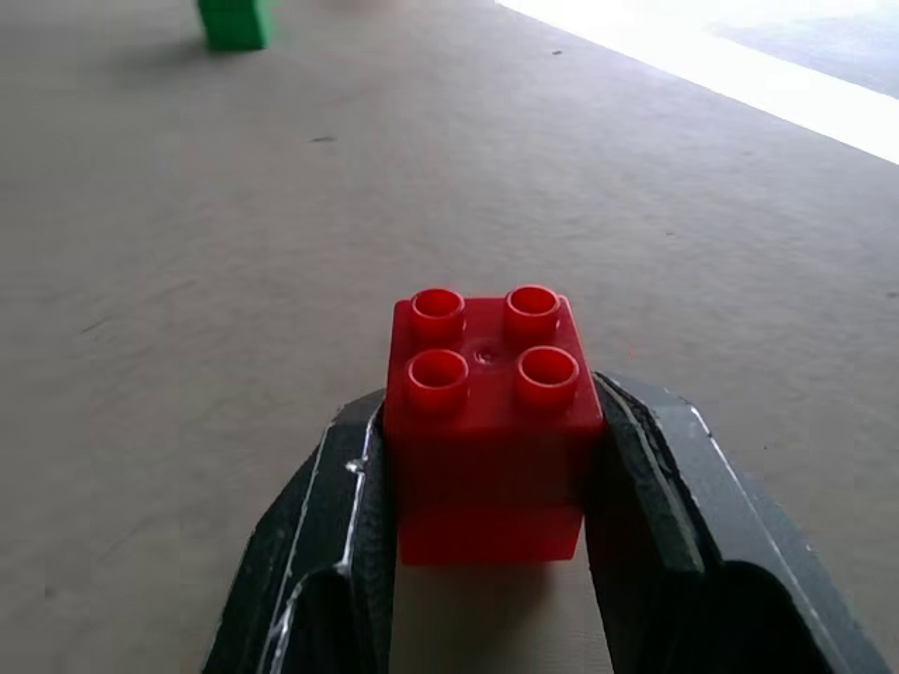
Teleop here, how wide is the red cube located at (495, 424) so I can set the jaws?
1.2 inches
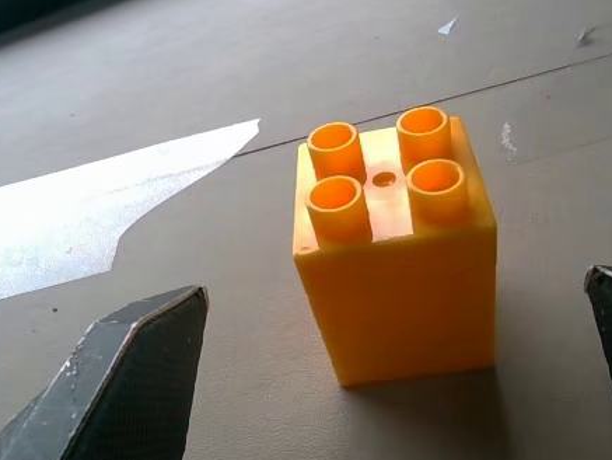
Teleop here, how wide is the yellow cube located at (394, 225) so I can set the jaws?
1.3 inches
